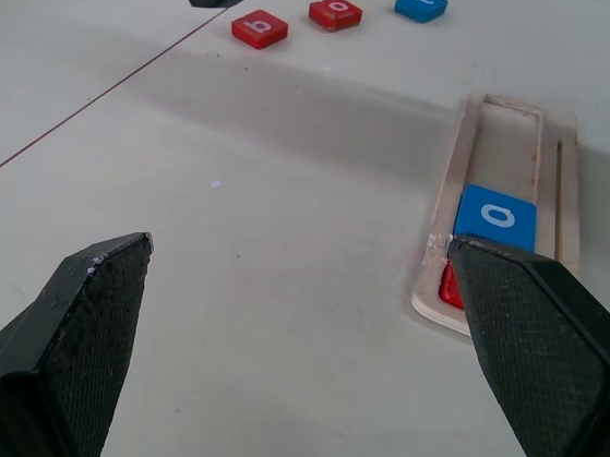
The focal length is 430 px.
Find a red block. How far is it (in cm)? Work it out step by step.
Pixel: (259, 29)
Endpoints: (238, 39), (280, 20)
Size in the image = √((280 - 238)² + (39 - 20)²) = 46 px
Real size ≈ 3.3 cm
Distance from the camera = focal length · real size / size in the image = 430 · 3.3 / 46 = 30.8 cm
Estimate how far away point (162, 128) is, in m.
0.231
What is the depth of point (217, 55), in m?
0.284
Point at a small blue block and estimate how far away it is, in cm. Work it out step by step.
Pixel: (490, 215)
Endpoints: (459, 208), (535, 225)
Size in the image = √((535 - 459)² + (225 - 208)²) = 78 px
Real size ≈ 3.3 cm
Distance from the camera = focal length · real size / size in the image = 430 · 3.3 / 78 = 18.2 cm
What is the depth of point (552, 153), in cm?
22.4
